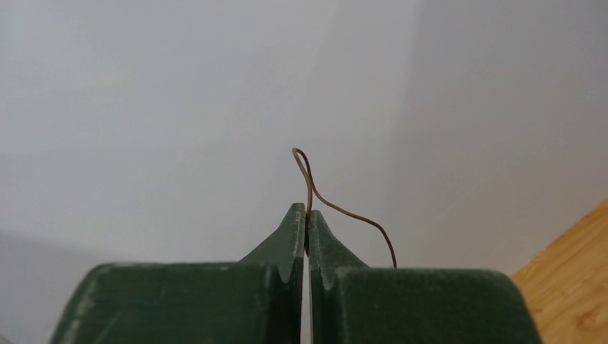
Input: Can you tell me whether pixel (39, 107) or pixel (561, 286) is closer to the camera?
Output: pixel (39, 107)
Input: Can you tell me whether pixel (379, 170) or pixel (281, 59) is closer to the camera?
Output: pixel (281, 59)
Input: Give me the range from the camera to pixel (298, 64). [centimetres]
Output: around 48.5 centimeters
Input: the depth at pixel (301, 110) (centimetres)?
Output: around 50.2 centimeters
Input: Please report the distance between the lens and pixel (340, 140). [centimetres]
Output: around 52.7 centimeters
